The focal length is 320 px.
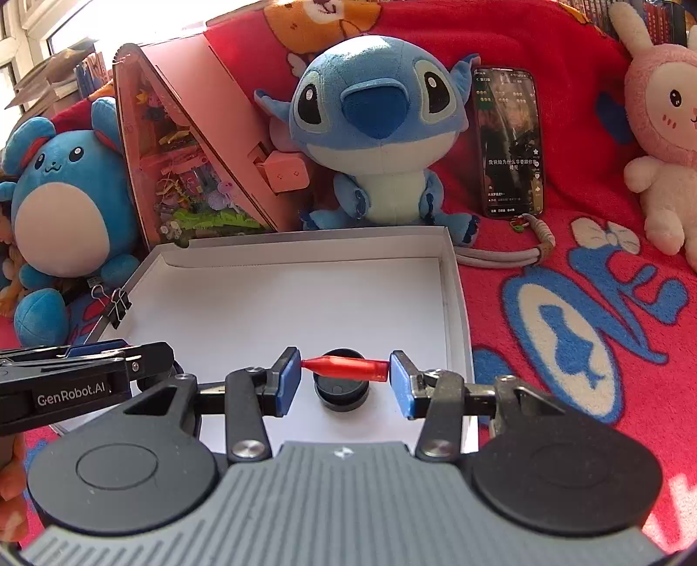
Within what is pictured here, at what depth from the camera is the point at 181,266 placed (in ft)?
1.06

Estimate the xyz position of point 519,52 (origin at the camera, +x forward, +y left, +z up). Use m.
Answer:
(0.245, -0.184, 0.237)

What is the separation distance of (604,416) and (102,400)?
0.27m

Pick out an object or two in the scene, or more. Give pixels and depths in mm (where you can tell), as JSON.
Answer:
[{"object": "black round lid", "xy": [342, 389], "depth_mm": 184}, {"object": "Stitch plush", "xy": [370, 131], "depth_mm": 217}, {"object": "phone", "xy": [510, 139], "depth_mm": 285}, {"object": "red blanket", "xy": [588, 305], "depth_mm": 208}, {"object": "pink bunny plush", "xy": [662, 126]}]

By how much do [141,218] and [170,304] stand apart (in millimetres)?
103

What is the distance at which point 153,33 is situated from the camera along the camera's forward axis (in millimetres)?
400

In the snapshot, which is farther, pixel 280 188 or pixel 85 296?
pixel 85 296

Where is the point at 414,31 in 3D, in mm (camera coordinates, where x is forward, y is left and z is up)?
(261, -73, 256)

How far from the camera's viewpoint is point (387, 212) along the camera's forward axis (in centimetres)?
27.0

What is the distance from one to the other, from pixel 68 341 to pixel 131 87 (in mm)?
280

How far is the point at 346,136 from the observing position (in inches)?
8.82

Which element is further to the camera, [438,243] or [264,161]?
[264,161]

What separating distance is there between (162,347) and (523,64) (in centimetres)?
40.6

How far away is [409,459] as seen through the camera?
0.176 feet

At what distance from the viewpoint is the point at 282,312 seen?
0.26 metres

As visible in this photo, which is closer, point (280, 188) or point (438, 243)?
point (438, 243)

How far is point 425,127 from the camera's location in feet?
0.72

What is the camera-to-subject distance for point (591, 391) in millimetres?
159
